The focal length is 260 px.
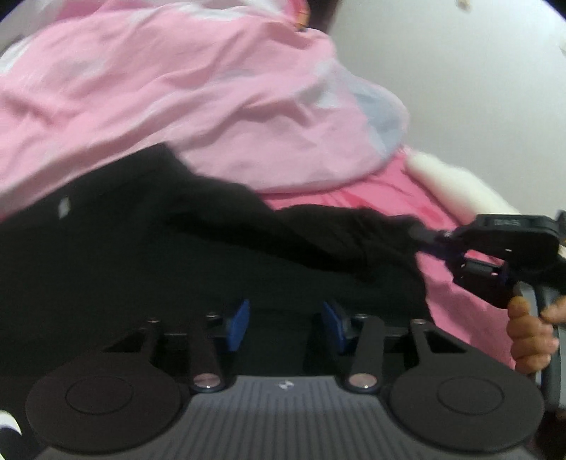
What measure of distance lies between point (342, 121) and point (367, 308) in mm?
276

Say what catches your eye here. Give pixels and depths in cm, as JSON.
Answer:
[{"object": "heaped pale-pink quilt", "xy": [176, 95], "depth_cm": 21.2}]

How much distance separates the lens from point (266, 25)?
25.7 cm

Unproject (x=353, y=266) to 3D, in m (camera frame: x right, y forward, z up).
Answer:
(0.056, 0.207, -0.020)

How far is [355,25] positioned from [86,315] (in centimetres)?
196.3

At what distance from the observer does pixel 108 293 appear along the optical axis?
133 millimetres

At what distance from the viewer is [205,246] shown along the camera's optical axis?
182 mm

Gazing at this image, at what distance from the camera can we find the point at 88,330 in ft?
0.371

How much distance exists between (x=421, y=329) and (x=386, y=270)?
13.4 centimetres

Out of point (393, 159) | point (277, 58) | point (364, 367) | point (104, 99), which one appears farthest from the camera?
point (393, 159)

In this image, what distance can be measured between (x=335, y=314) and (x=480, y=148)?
1.376 metres

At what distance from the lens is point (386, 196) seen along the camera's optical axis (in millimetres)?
359

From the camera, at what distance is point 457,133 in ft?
3.462

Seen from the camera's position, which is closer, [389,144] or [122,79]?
[122,79]

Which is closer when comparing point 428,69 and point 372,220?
point 372,220

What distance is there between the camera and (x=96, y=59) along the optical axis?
0.191 m

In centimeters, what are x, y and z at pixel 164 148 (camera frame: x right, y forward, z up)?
(-9.7, 18.9, 7.6)

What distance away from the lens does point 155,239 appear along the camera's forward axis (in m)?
0.171
